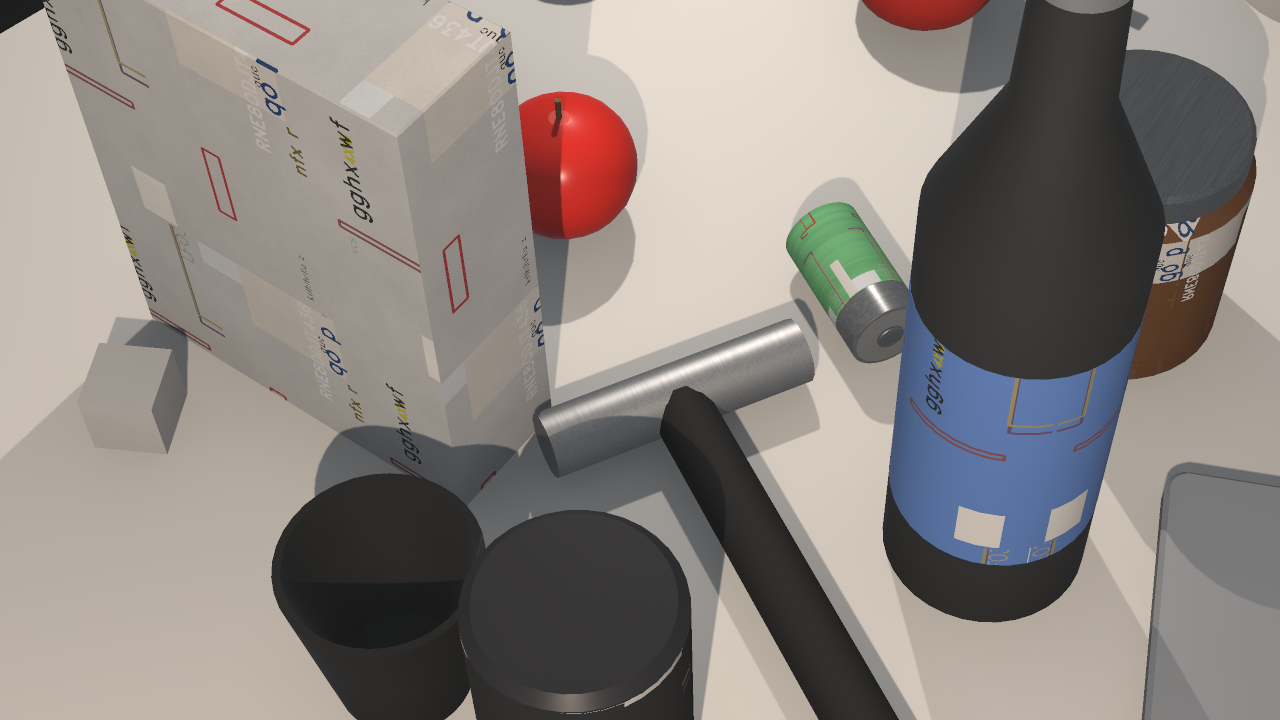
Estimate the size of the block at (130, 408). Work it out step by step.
Actual span ~ 4.1 cm
Edge pixels: (127, 449), (137, 346)
Span in the image = sqrt((137 - 127)**2 + (449 - 346)**2) = 103 px
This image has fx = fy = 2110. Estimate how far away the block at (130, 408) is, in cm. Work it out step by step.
Distance from the camera = focal length * actual span / span in the image = 2110 * 4.1 / 103 = 84.0 cm
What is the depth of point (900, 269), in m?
0.884
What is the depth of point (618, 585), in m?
0.666
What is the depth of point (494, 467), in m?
0.822
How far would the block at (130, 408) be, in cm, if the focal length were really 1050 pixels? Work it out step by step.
Distance from the camera = focal length * actual span / span in the image = 1050 * 4.1 / 103 = 41.8 cm
